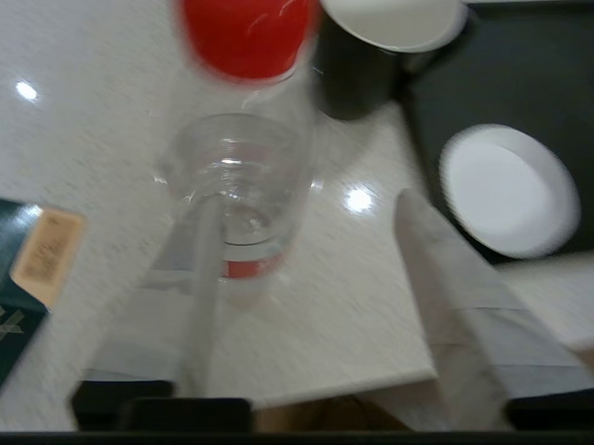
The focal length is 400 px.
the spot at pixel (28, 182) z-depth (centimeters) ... 27.4
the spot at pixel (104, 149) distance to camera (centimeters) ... 29.2
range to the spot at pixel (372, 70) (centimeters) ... 26.4
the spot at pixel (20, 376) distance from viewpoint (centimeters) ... 23.2
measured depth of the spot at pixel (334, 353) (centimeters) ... 26.7
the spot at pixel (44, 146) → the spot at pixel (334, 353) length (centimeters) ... 25.4
